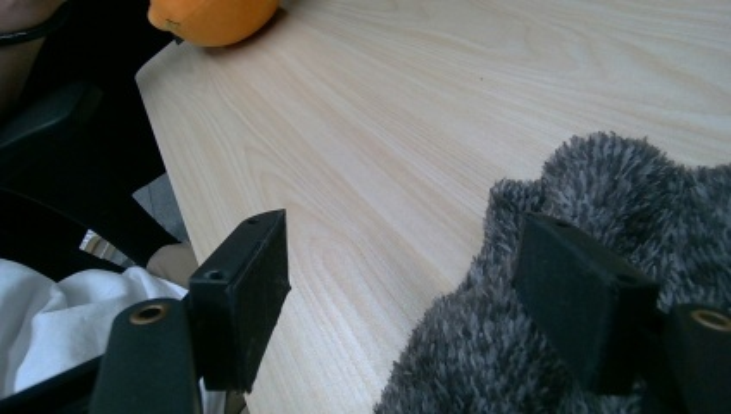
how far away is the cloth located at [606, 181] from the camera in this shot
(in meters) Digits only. 0.115
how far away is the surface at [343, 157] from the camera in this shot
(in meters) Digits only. 0.235
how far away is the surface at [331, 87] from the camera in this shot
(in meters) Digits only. 0.286
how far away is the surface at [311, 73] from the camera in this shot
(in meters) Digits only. 0.311
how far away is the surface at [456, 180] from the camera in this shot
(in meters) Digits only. 0.188
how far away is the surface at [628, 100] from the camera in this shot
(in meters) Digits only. 0.171
